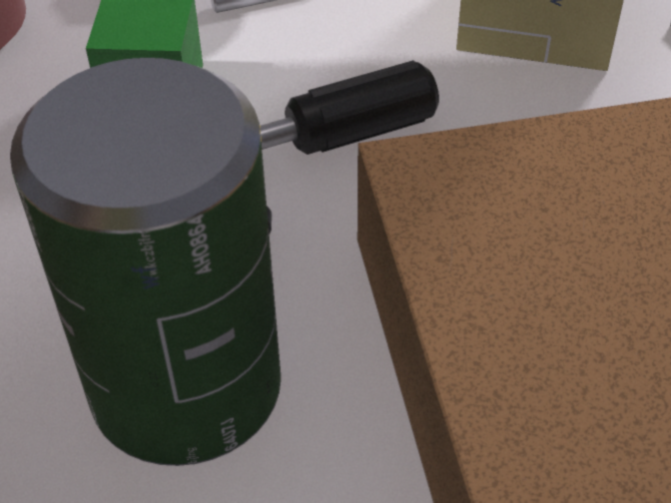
(1) Any idea how far the surface at column 294, row 14 is from the can at column 157, row 252?
Solution: 0.269 m
(2) Of the surface at column 425, row 474 and the screwdriver at column 355, row 109, which lies nearer to the camera?
Solution: the surface at column 425, row 474
(3) Quick one: depth of the surface at column 549, row 383?
Solution: 0.316 m
(4) What's the depth to the can at column 157, row 252?
Solution: 0.278 m
